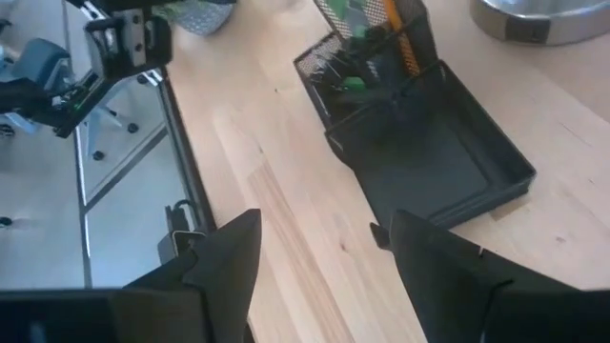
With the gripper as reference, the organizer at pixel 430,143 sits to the right.
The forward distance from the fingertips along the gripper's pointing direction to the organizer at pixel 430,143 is 156 millimeters.
